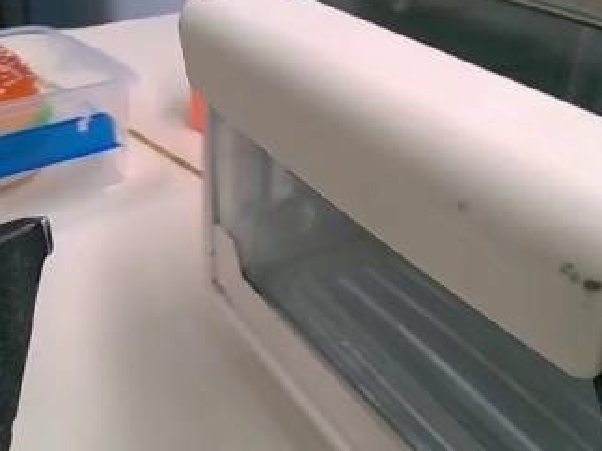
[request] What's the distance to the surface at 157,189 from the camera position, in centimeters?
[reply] roughly 43.0 centimeters
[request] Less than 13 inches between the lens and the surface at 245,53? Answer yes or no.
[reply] yes
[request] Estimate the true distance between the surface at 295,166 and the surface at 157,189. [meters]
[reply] roughly 0.295 meters
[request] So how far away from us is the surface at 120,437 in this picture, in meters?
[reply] roughly 0.264 meters
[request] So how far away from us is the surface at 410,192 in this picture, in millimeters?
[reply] roughly 109 millimeters
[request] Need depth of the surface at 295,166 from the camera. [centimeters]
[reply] roughly 14.7 centimeters
